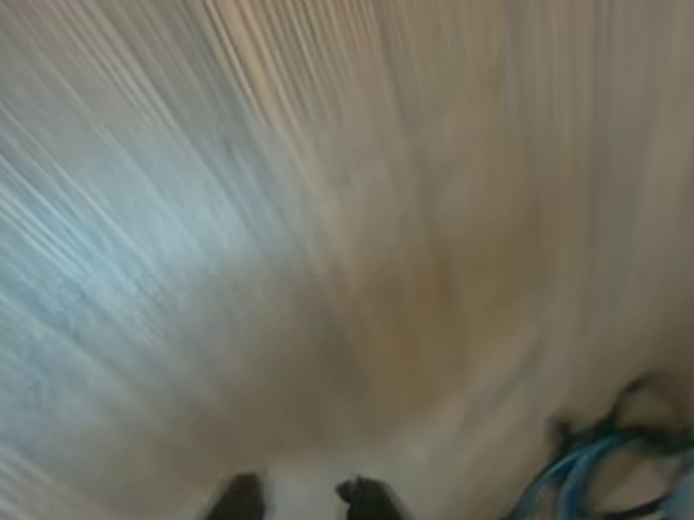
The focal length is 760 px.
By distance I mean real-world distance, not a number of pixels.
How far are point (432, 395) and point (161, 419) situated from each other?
194 millimetres

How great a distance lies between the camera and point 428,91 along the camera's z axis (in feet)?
0.87

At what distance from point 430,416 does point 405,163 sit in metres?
0.21

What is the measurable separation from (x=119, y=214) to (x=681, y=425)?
3.293ft

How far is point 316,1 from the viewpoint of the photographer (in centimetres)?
21.0

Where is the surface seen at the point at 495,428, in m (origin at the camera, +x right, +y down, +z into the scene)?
(0.104, 0.119, 0.539)

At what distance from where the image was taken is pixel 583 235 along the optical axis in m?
0.43

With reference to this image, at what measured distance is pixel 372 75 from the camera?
24.3 centimetres

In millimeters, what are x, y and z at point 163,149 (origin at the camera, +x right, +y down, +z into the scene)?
(-51, -31, 207)

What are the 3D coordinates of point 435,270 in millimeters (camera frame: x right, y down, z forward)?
(40, 5, 345)

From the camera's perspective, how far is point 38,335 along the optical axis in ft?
0.71

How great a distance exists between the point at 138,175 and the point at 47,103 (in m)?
0.04

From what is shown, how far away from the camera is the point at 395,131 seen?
0.27 meters

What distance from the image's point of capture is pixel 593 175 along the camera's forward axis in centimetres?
39.3

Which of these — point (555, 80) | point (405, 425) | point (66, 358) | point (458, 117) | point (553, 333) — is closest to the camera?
point (66, 358)

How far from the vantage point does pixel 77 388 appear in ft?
0.79

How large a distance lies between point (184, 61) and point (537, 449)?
0.54 metres

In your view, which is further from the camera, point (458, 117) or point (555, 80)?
point (555, 80)

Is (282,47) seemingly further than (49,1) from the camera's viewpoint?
Yes

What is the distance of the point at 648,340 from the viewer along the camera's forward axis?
0.66 meters

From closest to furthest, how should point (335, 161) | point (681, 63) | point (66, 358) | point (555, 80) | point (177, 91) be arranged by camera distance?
point (177, 91) < point (66, 358) < point (335, 161) < point (555, 80) < point (681, 63)

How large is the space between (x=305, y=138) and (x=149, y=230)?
2.26 inches

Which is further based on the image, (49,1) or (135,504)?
(135,504)
